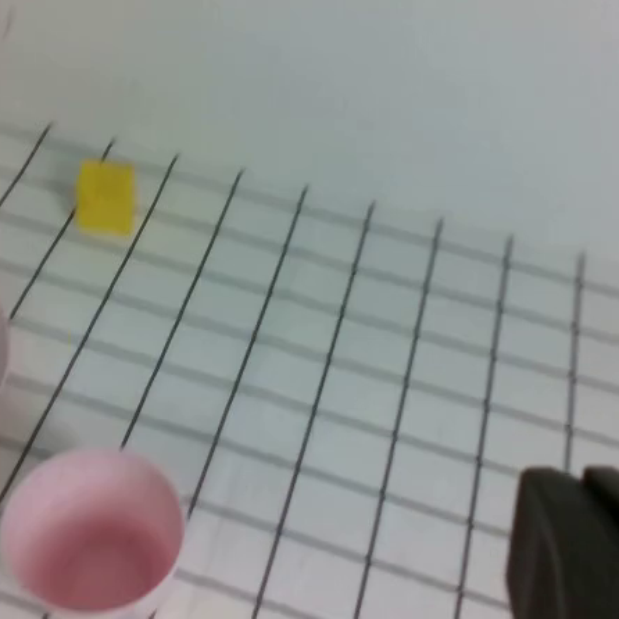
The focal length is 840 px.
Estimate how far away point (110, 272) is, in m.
0.581
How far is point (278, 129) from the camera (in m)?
0.609
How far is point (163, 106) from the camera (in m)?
0.620
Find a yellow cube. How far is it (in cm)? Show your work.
Location: (104, 188)
Edges: (104, 231), (107, 162)
Size in the image = sqrt((107 - 104)**2 + (231 - 162)**2) = 69 px
Physical size ~ 5.1 cm
Distance from the camera = focal length * physical size / size in the image = 840 * 5.1 / 69 = 62.1 cm
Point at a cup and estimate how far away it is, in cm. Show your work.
Location: (93, 522)
Edges: (0, 534), (182, 534)
Size in the image = 182 - 0 = 182 px
Physical size ~ 9.2 cm
Distance from the camera = focal length * physical size / size in the image = 840 * 9.2 / 182 = 42.5 cm
